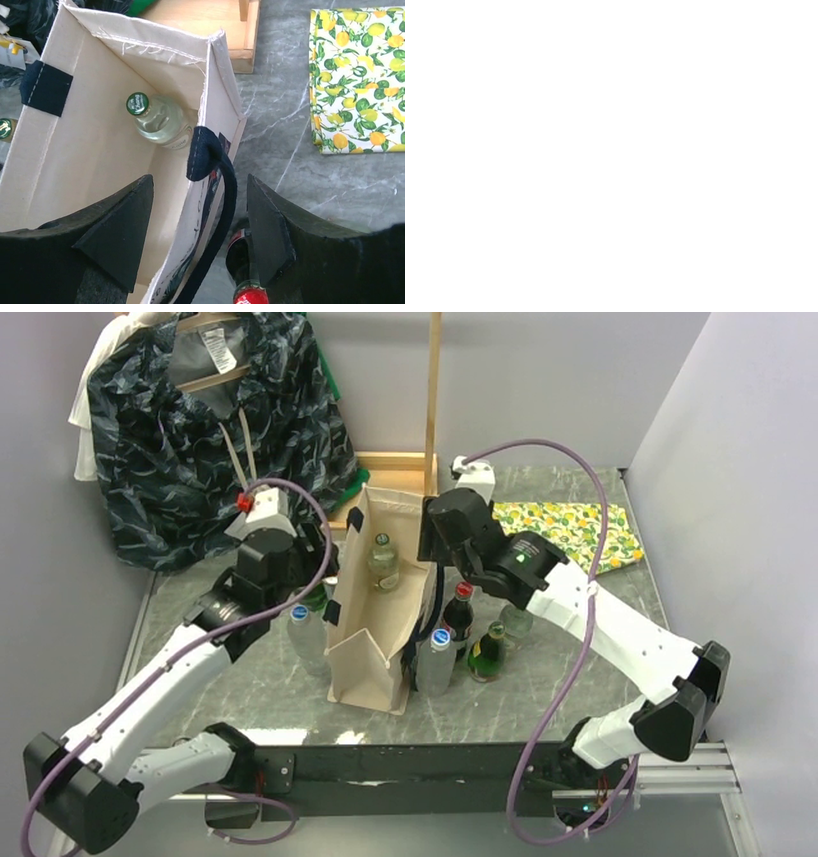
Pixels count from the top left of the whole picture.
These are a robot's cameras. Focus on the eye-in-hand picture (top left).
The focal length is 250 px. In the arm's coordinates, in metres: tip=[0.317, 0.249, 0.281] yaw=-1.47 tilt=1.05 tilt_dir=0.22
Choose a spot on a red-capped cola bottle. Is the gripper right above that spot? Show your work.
Red-capped cola bottle: at (251, 295)
Going straight down, the gripper lands at: (238, 187)
Offset right in the picture ≈ 0.029 m
Offset up in the picture ≈ -0.072 m
Picture right, in the arm's axes = (cos(yaw), sin(yaw)) = (cos(-1.47), sin(-1.47)) = (0.101, -0.995)
Picture up, in the arm's axes = (-sin(yaw), cos(yaw)) = (0.995, 0.101)
Move = offset right × picture right + offset up × picture up = 0.029 × (0.101, -0.995) + (-0.072) × (0.995, 0.101) = (-0.069, -0.036) m
Target = tip + move = (0.317, 0.249) + (-0.069, -0.036) = (0.248, 0.213) m
Distance to move = √((-0.069)² + (-0.036)²) = 0.078 m
Lined up (within 0.02 m)? 0.078 ≥ 0.02, so no
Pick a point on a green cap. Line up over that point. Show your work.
Green cap: at (137, 103)
Going straight down, the gripper lands at: (238, 187)
Offset right in the picture ≈ -0.094 m
Offset up in the picture ≈ 0.089 m
Picture right, in the arm's axes = (cos(yaw), sin(yaw)) = (cos(-1.47), sin(-1.47)) = (0.101, -0.995)
Picture up, in the arm's axes = (-sin(yaw), cos(yaw)) = (0.995, 0.101)
Move = offset right × picture right + offset up × picture up = -0.094 × (0.101, -0.995) + 0.089 × (0.995, 0.101) = (0.079, 0.103) m
Target = tip + move = (0.317, 0.249) + (0.079, 0.103) = (0.396, 0.352) m
Distance to move = √(0.079² + 0.103²) = 0.130 m
Lined up before the move (within 0.02 m)? 0.130 ≥ 0.02, so no
